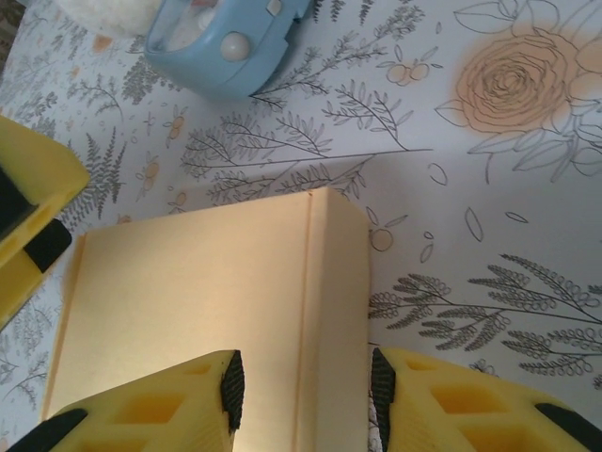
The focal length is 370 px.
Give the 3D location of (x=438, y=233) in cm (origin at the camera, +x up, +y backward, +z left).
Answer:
(-0.3, -13.8, -5.1)

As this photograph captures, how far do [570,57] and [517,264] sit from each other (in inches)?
3.03

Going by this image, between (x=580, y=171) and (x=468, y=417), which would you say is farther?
(x=580, y=171)

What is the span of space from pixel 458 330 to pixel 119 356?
5.37 inches

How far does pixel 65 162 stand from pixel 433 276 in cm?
13.5

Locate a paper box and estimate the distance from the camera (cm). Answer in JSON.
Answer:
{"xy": [188, 292], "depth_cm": 14.5}

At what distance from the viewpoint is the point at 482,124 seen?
0.140 m

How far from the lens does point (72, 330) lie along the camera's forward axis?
0.179 m

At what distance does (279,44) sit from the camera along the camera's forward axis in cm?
18.7

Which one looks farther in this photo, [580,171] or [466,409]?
[580,171]

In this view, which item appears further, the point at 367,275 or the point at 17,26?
the point at 17,26

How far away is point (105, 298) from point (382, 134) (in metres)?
0.148

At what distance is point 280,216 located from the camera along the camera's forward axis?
5.15 inches

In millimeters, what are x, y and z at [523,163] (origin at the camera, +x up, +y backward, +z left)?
(22, -129, -78)

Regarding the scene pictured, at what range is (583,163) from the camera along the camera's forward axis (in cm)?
11.9

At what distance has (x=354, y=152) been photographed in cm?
16.8

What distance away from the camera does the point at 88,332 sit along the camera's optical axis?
0.171m

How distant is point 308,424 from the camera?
0.110 meters
